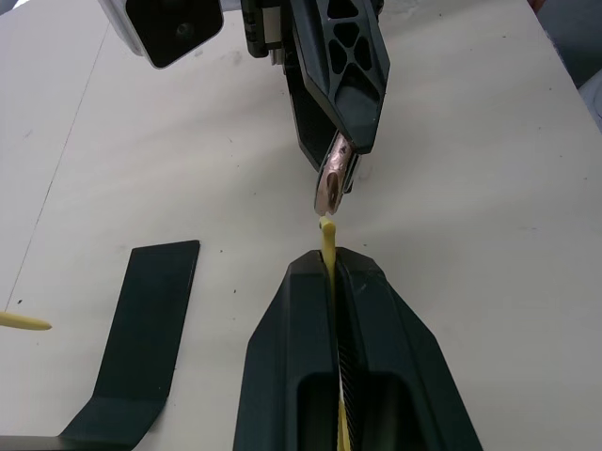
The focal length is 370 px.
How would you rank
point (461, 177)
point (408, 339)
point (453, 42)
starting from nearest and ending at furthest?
point (408, 339)
point (461, 177)
point (453, 42)

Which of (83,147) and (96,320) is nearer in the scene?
(96,320)

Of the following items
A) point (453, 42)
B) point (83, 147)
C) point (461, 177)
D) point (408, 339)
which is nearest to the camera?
point (408, 339)

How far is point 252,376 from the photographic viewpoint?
6.1 centimetres

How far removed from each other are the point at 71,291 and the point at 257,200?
160 mm

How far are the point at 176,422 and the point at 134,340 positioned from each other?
57mm

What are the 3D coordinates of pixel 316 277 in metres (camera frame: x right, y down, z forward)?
(0.004, 0.011, 0.075)

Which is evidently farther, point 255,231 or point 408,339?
point 255,231

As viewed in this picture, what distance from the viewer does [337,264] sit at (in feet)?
0.280

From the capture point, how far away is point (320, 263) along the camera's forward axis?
0.084 meters

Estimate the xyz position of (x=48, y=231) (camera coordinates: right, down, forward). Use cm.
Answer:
(-21.7, 0.5, 31.8)

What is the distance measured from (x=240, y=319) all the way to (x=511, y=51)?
0.705 ft

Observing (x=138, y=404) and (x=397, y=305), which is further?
(x=138, y=404)

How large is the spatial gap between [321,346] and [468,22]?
24.7 cm

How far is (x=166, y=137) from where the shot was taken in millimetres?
308

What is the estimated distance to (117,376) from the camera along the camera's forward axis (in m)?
0.211

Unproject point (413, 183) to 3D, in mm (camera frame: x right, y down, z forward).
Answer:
(61, -22, 191)

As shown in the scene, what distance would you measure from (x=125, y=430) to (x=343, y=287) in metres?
0.176

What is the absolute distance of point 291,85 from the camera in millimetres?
169

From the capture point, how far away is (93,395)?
21.0 cm

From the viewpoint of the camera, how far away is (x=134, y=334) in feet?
0.724

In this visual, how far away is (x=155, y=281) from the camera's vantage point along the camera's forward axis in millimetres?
234

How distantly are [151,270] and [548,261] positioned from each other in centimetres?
22.0
